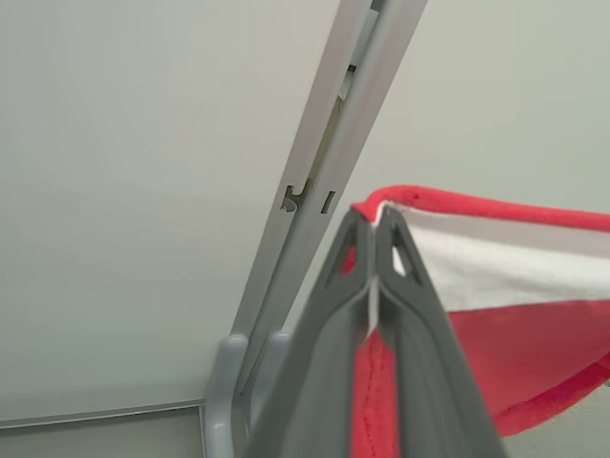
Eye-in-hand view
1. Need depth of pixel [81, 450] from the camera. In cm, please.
60.3 centimetres
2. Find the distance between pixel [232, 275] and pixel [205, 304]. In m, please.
0.055 metres
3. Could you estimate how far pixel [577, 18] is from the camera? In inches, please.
16.9 inches
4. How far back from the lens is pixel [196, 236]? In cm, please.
50.2 centimetres
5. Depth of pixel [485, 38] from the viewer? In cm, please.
42.2 centimetres
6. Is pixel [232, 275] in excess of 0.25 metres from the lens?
Yes
